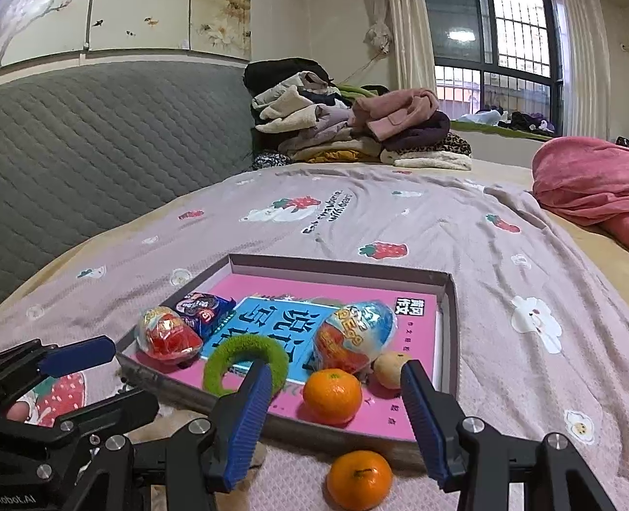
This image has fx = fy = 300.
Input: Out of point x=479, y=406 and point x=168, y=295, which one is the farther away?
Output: point x=168, y=295
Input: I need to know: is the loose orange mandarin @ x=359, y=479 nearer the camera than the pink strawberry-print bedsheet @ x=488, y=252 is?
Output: yes
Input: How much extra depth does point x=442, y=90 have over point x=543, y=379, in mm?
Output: 2611 millimeters
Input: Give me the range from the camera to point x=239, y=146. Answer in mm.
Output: 1318 millimeters
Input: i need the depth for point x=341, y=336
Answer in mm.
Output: 214 millimeters
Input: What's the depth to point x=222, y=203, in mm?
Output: 764 millimeters
